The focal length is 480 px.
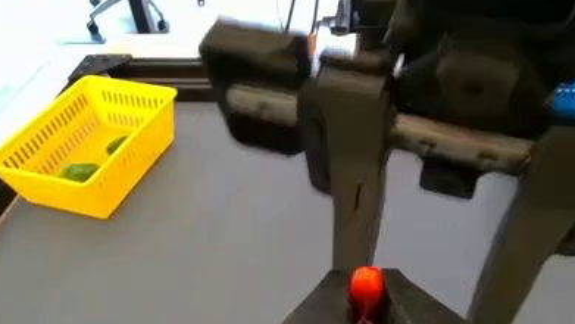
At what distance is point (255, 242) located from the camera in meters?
0.41

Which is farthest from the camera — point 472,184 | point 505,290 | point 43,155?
point 43,155

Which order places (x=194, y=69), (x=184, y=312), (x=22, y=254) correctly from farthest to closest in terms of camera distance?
1. (x=194, y=69)
2. (x=22, y=254)
3. (x=184, y=312)

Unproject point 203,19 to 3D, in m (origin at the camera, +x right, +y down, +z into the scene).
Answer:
(-0.419, -0.712, 2.526)

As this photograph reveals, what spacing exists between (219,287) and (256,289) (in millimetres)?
29

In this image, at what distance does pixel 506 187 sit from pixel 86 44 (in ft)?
8.36

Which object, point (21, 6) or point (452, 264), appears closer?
point (452, 264)

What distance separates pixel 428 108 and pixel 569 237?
58 millimetres

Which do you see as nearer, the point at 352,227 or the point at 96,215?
the point at 352,227

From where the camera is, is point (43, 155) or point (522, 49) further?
point (43, 155)

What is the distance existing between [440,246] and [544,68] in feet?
0.89

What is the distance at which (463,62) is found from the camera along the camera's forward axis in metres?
0.14

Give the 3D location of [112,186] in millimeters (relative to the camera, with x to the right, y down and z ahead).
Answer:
(-154, 23, 434)

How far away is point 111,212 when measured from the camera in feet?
1.45

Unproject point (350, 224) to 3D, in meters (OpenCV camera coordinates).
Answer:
(0.019, 0.019, 0.140)

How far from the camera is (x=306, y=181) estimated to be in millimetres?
459

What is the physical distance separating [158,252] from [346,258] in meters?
0.30

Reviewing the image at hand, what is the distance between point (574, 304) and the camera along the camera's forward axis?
0.33 m

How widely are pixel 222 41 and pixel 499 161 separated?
9.5cm

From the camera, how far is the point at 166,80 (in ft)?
1.97

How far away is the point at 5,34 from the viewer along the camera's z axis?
2.73 metres

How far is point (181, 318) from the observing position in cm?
35.5

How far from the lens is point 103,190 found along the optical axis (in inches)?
16.55
